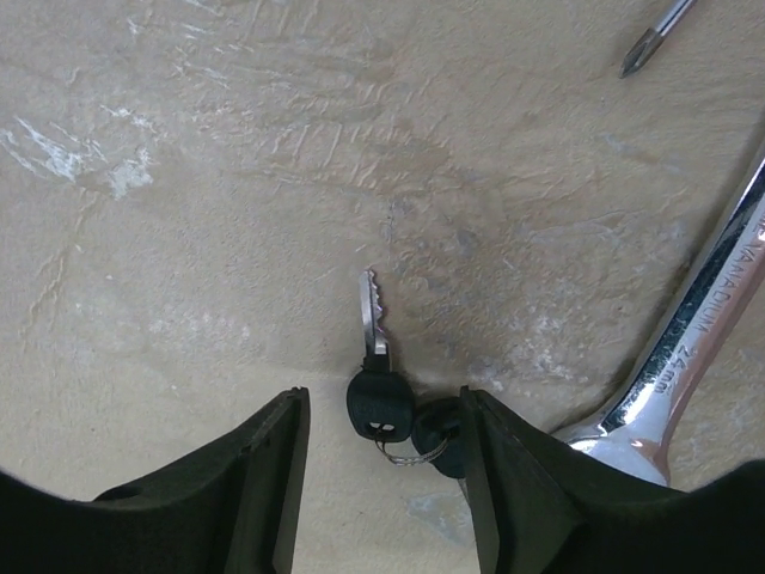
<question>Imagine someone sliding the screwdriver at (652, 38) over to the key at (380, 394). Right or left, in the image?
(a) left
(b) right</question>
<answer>a</answer>
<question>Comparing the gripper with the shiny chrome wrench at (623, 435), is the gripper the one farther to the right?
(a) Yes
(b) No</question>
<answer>b</answer>
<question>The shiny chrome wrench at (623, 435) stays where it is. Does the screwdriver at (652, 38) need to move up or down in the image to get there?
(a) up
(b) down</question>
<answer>b</answer>
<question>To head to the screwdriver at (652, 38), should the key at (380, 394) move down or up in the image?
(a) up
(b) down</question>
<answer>a</answer>
